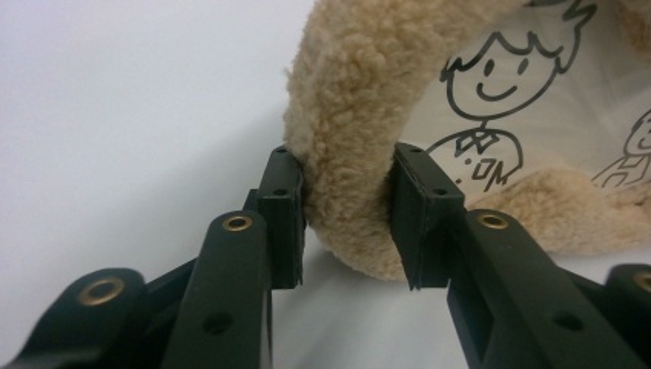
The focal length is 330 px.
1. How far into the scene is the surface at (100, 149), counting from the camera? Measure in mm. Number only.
143
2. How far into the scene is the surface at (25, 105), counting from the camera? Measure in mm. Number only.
147
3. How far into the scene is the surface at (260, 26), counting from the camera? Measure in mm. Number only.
213
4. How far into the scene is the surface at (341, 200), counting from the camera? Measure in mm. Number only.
98
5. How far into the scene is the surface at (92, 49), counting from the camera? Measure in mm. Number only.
174
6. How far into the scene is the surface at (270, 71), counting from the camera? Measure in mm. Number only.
193
